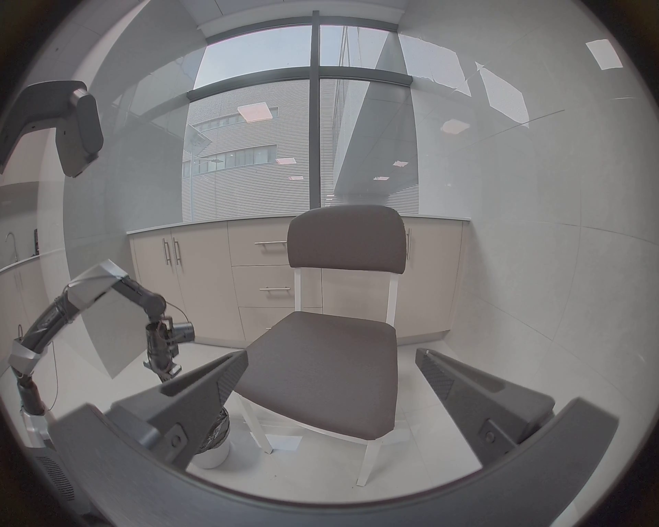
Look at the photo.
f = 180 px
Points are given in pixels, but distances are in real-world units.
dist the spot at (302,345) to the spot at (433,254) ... 30 inches
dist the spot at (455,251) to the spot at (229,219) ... 45 inches
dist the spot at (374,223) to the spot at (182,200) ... 62 inches
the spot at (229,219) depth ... 30 inches
